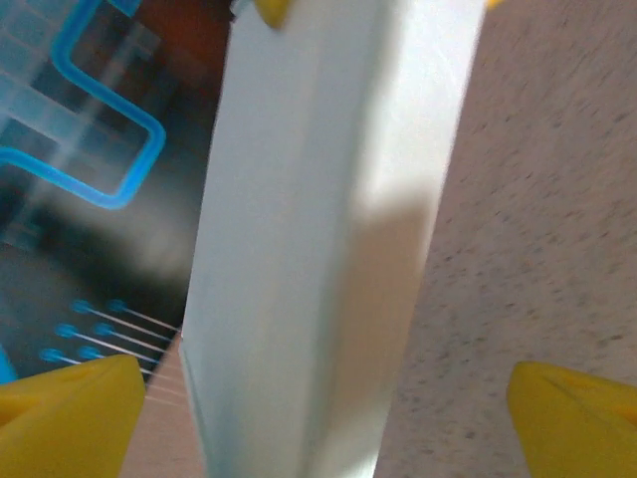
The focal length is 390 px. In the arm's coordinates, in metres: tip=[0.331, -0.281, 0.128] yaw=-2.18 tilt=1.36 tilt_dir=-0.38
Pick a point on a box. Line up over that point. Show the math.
Box: pixel (318, 250)
Where the gripper would land: (323, 380)
Gap right in the image ≈ 0.025 m
Gap up in the image ≈ 0.009 m
Image right, in the arm's axes = (cos(yaw), sin(yaw)) = (cos(-2.18), sin(-2.18)) = (-0.572, -0.820)
Image up, in the arm's axes = (-sin(yaw), cos(yaw)) = (0.820, -0.572)
Move = gap right × image right + gap up × image up = 0.025 × (-0.572, -0.820) + 0.009 × (0.820, -0.572) = (-0.007, -0.026) m
New position = tip + move = (0.331, -0.281) + (-0.007, -0.026) = (0.324, -0.307) m
Length of the move = √((-0.007)² + (-0.026)²) = 0.027 m
Already lined up (within 0.02 m)? 0.027 ≥ 0.02, so no
